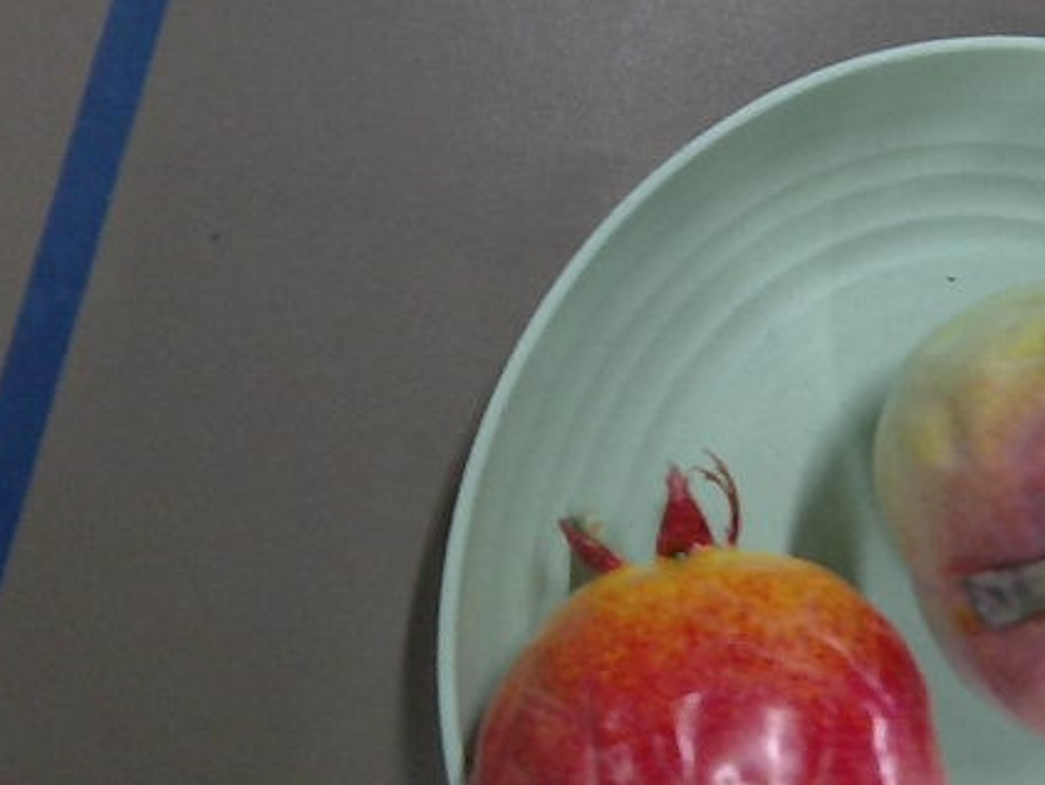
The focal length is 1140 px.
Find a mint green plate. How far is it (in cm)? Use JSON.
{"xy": [741, 313], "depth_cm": 23.2}
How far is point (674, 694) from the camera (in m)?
0.165
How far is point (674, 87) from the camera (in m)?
0.244
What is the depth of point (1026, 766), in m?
0.240
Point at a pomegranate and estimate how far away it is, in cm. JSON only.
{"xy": [706, 736], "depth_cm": 16.2}
